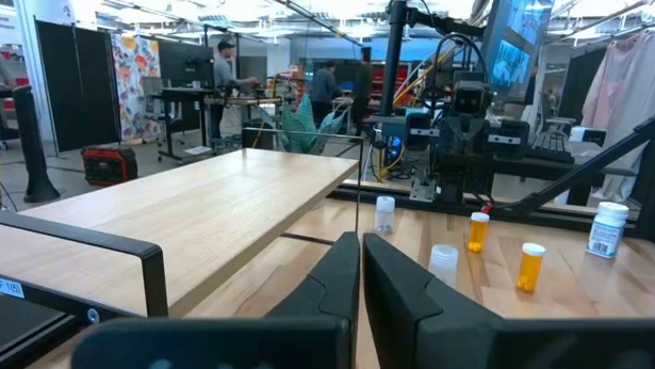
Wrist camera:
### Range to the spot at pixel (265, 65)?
around 387.8 cm

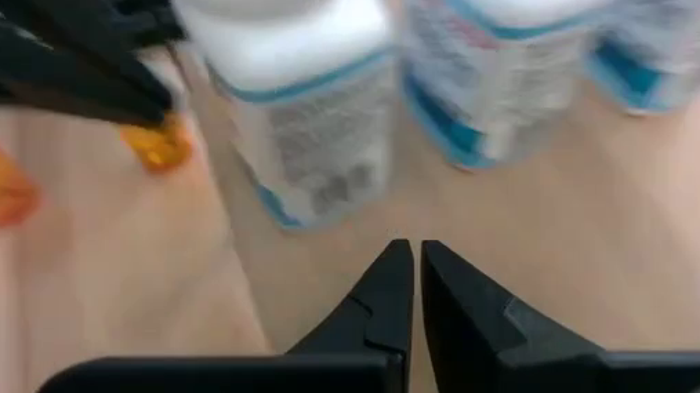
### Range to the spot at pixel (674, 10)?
around 11.8 cm

